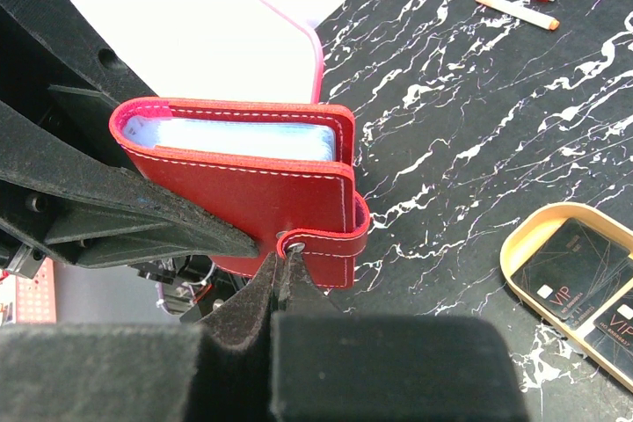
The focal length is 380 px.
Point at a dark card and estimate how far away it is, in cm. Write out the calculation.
Pixel: (576, 261)
Edge pixels: (538, 302), (602, 236)
Size in pixels = √((602 - 538)² + (302 - 236)²) = 92 px
True size ≈ 8.5 cm
Distance from the camera = focal length · true size / size in pixels = 380 · 8.5 / 92 = 35.1 cm
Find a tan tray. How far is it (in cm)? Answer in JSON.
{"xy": [532, 233], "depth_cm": 38.5}
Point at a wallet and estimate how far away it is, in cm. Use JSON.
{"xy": [288, 201], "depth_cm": 12.0}
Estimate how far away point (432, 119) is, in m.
0.503
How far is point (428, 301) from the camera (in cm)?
42.7
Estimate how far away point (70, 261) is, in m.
0.154
